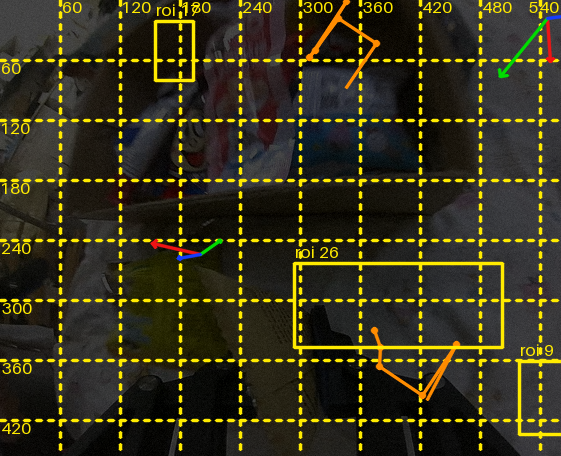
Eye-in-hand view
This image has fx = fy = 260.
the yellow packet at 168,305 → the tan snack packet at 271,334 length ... 8.5 centimetres.
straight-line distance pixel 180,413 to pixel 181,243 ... 12.1 centimetres.
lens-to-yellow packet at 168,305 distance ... 13.5 centimetres.
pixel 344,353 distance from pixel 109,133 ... 28.3 centimetres.
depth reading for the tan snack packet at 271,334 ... 7.9 centimetres.
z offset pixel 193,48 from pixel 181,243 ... 4.0 centimetres.
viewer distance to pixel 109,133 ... 21.4 centimetres.
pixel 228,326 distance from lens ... 6.7 centimetres.
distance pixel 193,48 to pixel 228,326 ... 26.7 centimetres.
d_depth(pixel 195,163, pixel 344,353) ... 6.5 centimetres.
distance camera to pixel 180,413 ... 6.2 centimetres.
